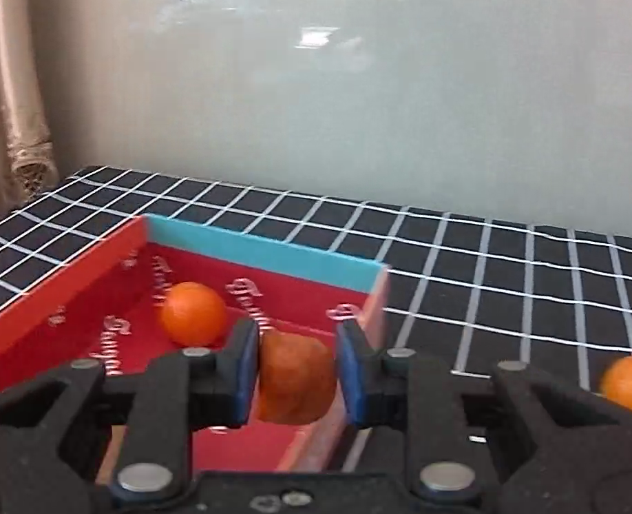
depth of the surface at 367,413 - 4 inches.
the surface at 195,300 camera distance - 11 inches.
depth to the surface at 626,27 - 14 inches.
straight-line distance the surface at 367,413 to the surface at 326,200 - 16 inches.
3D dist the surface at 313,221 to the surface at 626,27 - 13 inches.
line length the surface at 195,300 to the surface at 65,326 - 3 inches.
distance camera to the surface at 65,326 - 11 inches.
